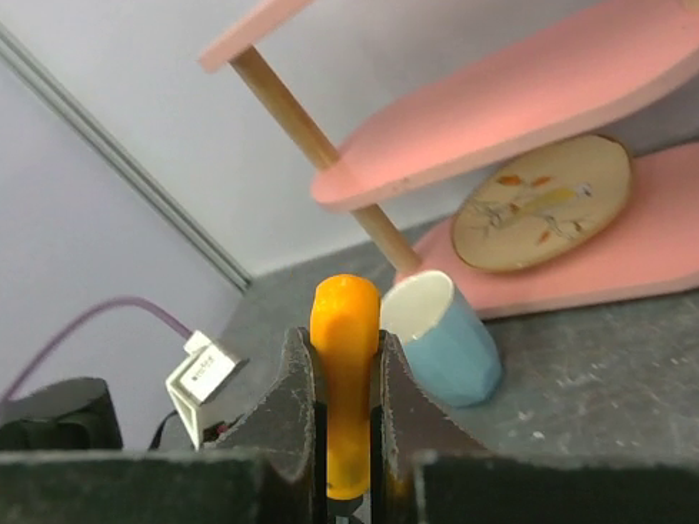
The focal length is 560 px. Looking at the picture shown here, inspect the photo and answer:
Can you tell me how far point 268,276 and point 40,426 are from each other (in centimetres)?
67.7

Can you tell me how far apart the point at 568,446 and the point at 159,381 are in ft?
2.30

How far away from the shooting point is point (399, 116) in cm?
57.8

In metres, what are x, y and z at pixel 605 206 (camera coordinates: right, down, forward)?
(0.239, -0.052, 0.517)

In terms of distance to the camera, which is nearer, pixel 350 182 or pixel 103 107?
pixel 350 182

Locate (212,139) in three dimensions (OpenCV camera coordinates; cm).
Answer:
(-21.2, -19.0, 87.5)

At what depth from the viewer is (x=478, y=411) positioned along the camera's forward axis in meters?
0.50

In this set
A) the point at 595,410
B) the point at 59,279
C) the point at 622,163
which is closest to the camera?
the point at 595,410

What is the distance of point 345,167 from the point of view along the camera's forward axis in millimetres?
569

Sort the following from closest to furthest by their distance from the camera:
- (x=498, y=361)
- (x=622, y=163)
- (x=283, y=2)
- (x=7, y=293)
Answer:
(x=283, y=2)
(x=498, y=361)
(x=622, y=163)
(x=7, y=293)

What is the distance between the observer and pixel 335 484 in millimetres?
140

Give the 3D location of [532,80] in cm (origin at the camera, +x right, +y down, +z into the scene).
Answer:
(14.8, -14.6, 45.1)

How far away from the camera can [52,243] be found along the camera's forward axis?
85.2 centimetres

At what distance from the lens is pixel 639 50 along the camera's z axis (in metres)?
0.38

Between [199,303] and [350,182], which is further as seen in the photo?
[199,303]

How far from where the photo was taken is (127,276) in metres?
0.93

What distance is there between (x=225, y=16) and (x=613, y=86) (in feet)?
1.71

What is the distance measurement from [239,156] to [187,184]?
14.2cm

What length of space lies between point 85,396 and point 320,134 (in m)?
0.35

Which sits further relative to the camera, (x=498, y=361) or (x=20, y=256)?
(x=20, y=256)

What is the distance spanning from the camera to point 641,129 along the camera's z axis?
626mm

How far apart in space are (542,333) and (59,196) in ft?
2.45

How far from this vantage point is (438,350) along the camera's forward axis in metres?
0.45
